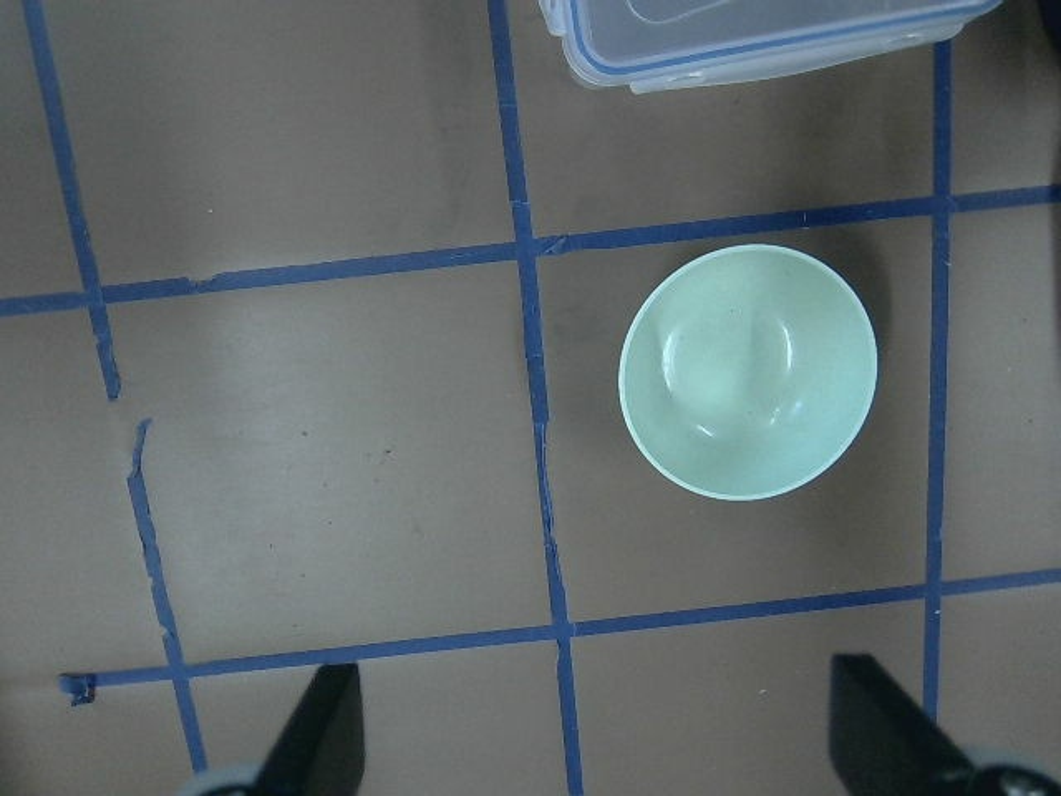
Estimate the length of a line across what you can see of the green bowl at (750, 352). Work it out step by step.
Real span ≈ 13.6 cm
Opposite edges: (747, 246), (747, 499)
Span in the image = 499 − 246 = 253 px
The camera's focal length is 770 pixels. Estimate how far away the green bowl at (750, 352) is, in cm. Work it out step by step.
Depth = focal length × real span / span in the image = 770 × 13.6 / 253 = 41.4 cm
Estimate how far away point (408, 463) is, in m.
0.46
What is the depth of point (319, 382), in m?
0.45
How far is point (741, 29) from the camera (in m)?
0.34
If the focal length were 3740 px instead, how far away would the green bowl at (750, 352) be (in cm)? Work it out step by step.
Depth = focal length × real span / span in the image = 3740 × 13.6 / 253 = 201.0 cm
